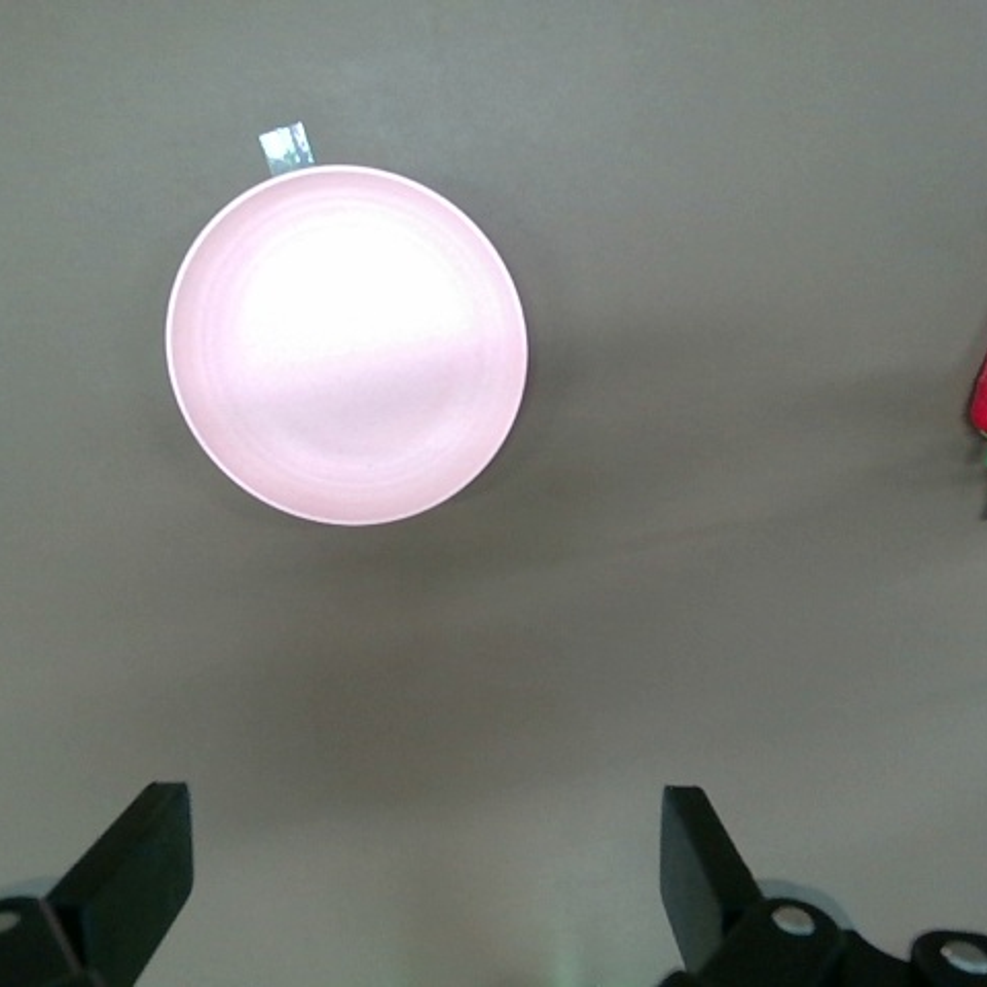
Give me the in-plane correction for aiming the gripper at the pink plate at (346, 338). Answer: 67 mm to the left; 130 mm up.
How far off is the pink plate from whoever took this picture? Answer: 459 mm.
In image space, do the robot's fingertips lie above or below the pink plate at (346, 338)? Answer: Below.
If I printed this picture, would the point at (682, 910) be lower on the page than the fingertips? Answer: Yes.
